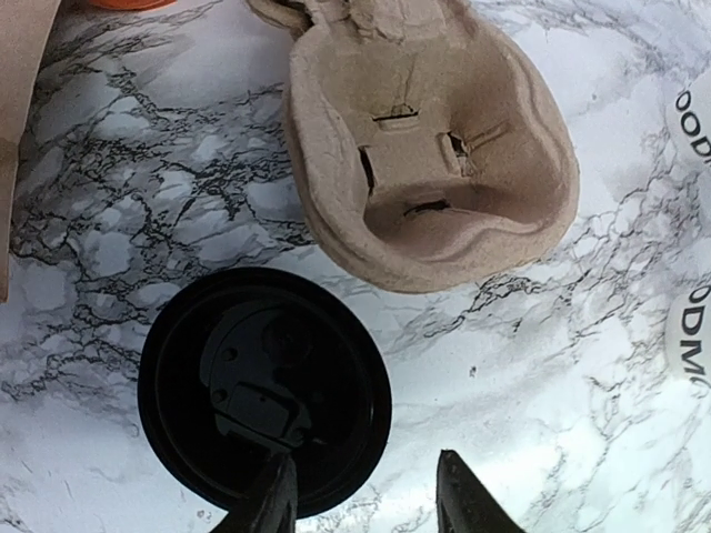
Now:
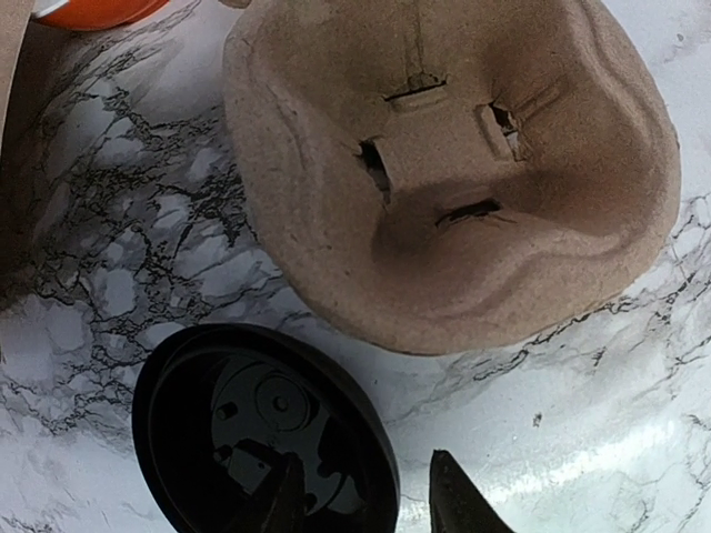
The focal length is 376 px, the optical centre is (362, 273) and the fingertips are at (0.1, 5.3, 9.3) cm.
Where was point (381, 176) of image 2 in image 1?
[369, 174]
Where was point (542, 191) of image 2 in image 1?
[480, 198]
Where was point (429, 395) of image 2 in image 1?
[390, 348]
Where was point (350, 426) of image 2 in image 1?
[359, 353]
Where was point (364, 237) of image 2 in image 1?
[366, 212]
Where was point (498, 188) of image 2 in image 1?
[449, 193]
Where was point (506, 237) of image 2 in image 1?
[464, 219]
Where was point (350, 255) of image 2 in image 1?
[365, 220]
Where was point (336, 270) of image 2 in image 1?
[362, 225]
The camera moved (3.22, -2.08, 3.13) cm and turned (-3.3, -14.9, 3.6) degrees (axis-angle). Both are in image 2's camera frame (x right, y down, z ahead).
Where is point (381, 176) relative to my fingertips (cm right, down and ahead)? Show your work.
In image 1: (369, 174)
Lens distortion: small
Corrected for the turn = (369, 174) rotated by (3.3, 14.9, -3.6) degrees = (463, 143)
Parallax in x = 463 - 381 = 82 px
Pixels from centre = 463 - 362 = 101 px
Depth = (focal length * move right - pixels from centre * move ahead) / parallax = (376 * 3.22 - 101 * 3.13) / 82 = (1210.72 - 316.13) / 82 = 894.59 / 82 = 10.9 cm
Right of the camera = (x - centre x) * depth / focal length = (381 - 362) * 10.9 / 376 = 0.6 cm
Down from the camera = (y - centre y) * depth / focal length = (176 - 273) * 10.9 / 376 = -2.8 cm
From the fingertips = (right, down, depth) - fingertips = (0.6, -2.8, 10.9) - (0.1, 5.3, 9.3) = (0.5, -8.1, 1.6) cm
Would the fingertips close on that exact spot? no
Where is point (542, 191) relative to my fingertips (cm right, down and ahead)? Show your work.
In image 1: (480, 198)
Lens distortion: too large to triangulate
Depth ~ 11.0 cm
Right of the camera ~ 5.8 cm
Down from the camera ~ -2.7 cm
From the fingertips = (right, down, depth) - fingertips = (5.8, -2.7, 11.0) - (0.1, 5.3, 9.3) = (5.7, -8.0, 1.7) cm
Would the fingertips close on that exact spot? no
